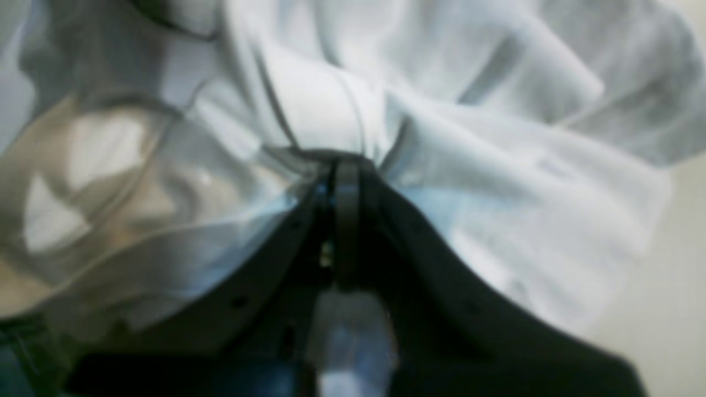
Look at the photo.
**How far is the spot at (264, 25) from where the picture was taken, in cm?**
About 10.8 cm

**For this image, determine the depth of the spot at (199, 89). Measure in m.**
About 0.112 m

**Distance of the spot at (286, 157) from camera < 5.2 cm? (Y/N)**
N

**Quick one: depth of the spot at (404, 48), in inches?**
About 4.4 in

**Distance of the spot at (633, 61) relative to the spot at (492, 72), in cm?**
About 5.3 cm

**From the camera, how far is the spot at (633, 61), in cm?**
About 11.1 cm

